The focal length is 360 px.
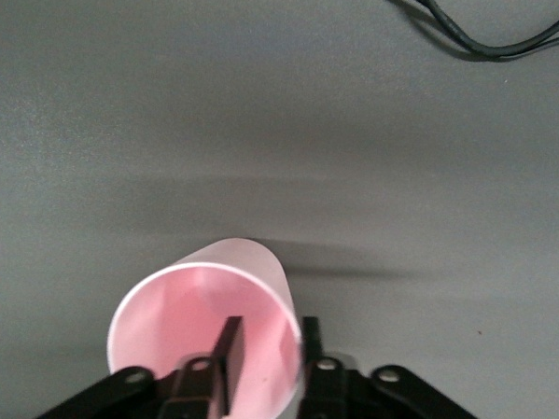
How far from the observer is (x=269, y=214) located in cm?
21.5

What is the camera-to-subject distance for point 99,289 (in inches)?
8.84

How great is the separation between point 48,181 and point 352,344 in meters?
0.21

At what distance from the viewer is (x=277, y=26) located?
20.1cm

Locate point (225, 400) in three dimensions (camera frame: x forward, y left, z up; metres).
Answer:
(0.129, 0.020, -0.069)

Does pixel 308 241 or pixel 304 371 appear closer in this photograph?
pixel 304 371

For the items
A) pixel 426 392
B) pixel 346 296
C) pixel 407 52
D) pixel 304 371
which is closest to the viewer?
pixel 426 392

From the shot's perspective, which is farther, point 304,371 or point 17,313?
point 17,313

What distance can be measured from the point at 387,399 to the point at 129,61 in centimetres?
20.8

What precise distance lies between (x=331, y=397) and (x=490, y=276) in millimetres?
167

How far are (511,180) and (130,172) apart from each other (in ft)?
0.74

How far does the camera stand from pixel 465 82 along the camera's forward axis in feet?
0.66

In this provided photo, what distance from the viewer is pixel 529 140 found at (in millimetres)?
205

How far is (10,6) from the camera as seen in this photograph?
8.00 inches

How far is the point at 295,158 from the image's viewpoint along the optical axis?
0.21 meters

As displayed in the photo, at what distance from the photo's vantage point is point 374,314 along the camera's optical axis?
0.22 metres

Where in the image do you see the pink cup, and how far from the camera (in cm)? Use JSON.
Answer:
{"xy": [202, 343], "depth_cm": 18.7}

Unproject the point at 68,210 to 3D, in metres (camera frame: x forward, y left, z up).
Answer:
(0.218, 0.126, -0.001)
